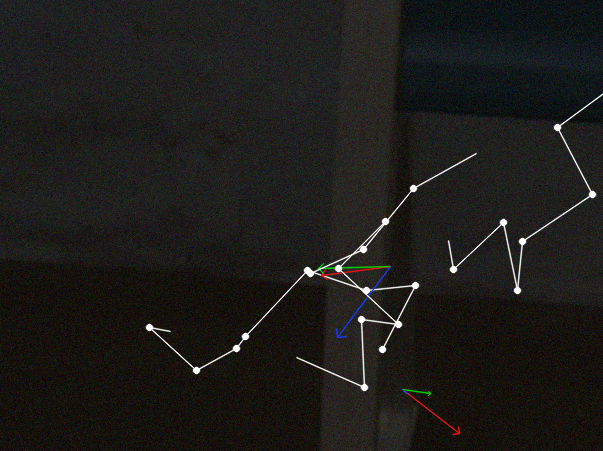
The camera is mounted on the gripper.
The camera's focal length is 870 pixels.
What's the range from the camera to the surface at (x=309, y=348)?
589 millimeters
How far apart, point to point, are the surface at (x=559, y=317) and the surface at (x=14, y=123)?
437 millimeters
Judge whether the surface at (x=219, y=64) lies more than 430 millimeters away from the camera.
Yes
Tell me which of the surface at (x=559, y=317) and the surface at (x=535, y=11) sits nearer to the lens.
The surface at (x=535, y=11)
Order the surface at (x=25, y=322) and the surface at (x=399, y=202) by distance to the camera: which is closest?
The surface at (x=399, y=202)
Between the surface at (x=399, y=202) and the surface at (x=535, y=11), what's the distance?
105 millimeters
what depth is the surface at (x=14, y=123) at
706 millimeters
